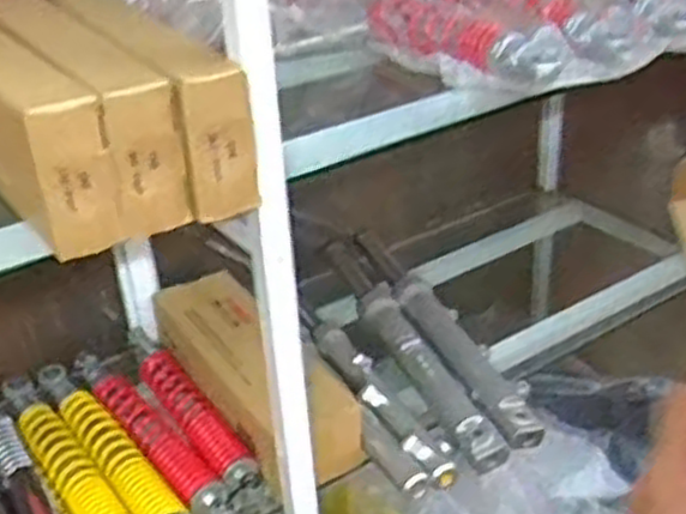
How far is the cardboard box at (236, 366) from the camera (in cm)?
102.3
